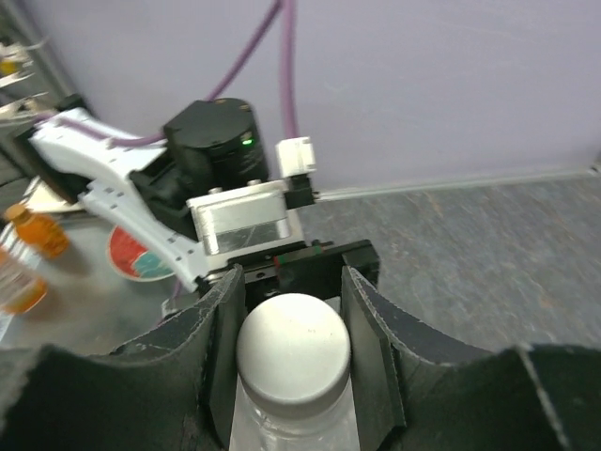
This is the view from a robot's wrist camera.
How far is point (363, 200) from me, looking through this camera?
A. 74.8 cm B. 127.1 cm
A
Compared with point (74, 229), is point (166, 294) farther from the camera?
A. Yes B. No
B
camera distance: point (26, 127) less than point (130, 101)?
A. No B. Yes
B
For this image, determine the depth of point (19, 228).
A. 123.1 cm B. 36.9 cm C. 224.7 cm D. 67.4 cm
D
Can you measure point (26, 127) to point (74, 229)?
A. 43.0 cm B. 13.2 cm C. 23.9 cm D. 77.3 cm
A
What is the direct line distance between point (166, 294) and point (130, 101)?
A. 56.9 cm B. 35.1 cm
B
